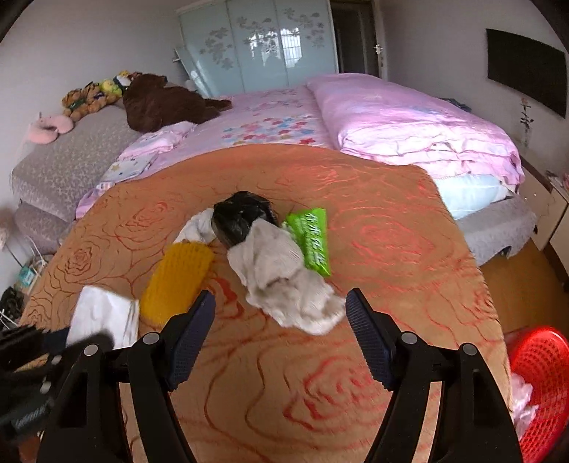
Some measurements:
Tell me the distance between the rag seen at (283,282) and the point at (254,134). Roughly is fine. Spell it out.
Eighty-six centimetres.
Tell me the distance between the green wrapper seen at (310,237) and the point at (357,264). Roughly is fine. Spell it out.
Five centimetres.
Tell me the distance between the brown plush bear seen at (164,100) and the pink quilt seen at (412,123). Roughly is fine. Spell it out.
One hundred forty centimetres.
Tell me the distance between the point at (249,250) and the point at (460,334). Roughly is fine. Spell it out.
Seventeen centimetres.
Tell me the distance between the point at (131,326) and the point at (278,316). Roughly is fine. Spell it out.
Eleven centimetres.
